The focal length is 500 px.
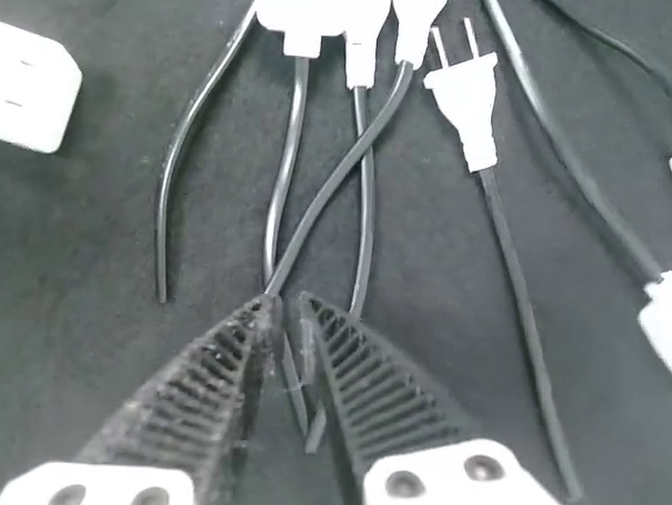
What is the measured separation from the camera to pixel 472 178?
0.620ft

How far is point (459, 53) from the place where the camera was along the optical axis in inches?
7.35

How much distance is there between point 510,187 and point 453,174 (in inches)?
0.91

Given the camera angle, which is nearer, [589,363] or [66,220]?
[66,220]

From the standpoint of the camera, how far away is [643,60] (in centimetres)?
20.0

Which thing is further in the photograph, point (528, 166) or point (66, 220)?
point (528, 166)

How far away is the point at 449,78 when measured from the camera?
0.179m

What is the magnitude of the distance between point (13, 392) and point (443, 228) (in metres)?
0.153

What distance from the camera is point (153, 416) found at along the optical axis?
0.088m

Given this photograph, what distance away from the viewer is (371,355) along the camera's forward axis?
0.105 m

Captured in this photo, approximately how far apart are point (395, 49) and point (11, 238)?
14.4 cm

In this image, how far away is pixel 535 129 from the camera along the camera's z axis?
0.635 ft

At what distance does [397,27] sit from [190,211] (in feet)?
0.325

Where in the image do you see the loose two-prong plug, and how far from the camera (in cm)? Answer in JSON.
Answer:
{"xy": [467, 93], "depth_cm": 18.0}

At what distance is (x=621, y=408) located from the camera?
0.664 feet

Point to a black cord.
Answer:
(331, 182)

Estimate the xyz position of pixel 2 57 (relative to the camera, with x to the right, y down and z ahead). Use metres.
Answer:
(-0.093, -0.054, 0.137)

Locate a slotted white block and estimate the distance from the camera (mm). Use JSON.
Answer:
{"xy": [20, 81], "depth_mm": 137}

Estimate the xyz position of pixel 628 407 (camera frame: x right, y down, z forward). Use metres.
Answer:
(0.115, 0.061, 0.203)

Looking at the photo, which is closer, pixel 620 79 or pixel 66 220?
pixel 66 220
